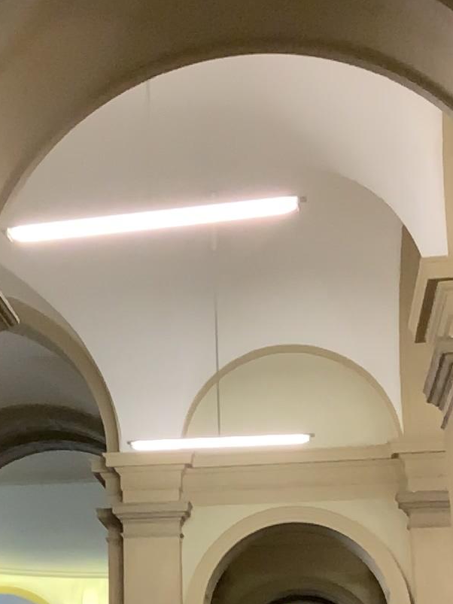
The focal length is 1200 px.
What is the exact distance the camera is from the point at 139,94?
13.9 feet

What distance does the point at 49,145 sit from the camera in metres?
4.08

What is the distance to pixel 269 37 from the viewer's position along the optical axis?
4.05m

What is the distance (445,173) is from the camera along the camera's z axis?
421cm
